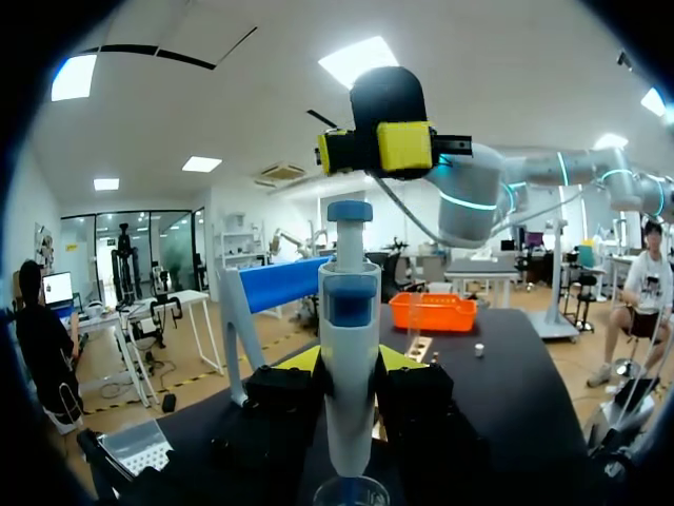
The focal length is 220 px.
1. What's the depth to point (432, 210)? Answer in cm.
~504 centimetres
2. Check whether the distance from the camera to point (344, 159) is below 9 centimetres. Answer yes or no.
no
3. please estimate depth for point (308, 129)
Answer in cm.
~257 centimetres
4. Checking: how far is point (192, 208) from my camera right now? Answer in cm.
~485 centimetres
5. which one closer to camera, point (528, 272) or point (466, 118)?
point (466, 118)
